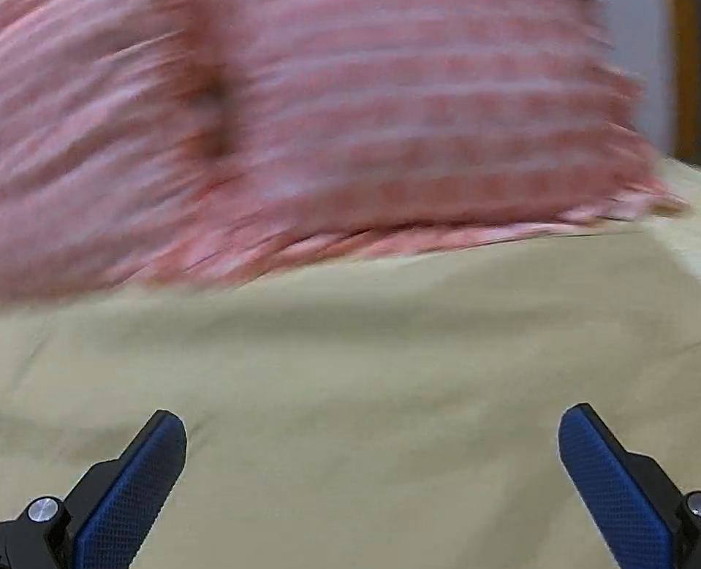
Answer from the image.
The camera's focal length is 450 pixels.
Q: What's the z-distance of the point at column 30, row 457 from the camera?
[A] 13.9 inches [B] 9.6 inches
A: [B] 9.6 inches
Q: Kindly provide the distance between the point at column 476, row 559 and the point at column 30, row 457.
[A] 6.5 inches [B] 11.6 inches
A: [B] 11.6 inches
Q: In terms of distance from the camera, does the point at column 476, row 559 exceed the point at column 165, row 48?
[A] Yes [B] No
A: [B] No
